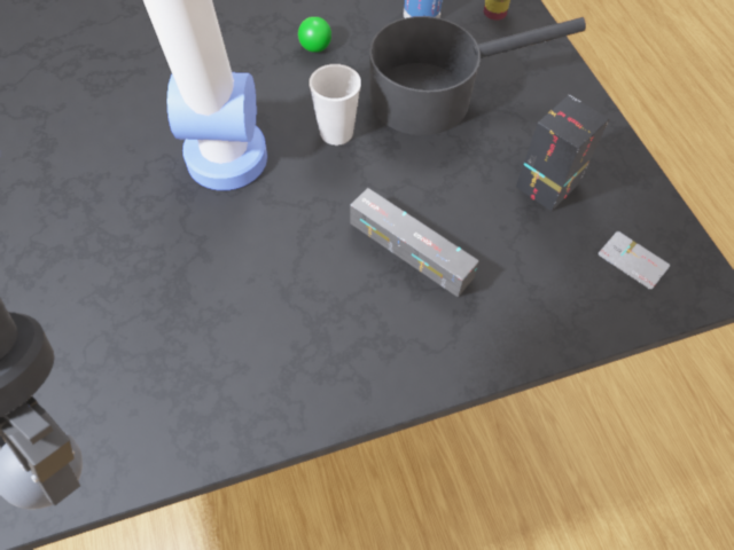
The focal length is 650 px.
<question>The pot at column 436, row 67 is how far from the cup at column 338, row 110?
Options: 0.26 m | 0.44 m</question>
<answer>0.26 m</answer>
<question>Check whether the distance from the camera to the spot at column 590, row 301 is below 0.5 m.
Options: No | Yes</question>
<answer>No</answer>
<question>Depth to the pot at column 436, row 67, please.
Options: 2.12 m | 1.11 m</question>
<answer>1.11 m</answer>
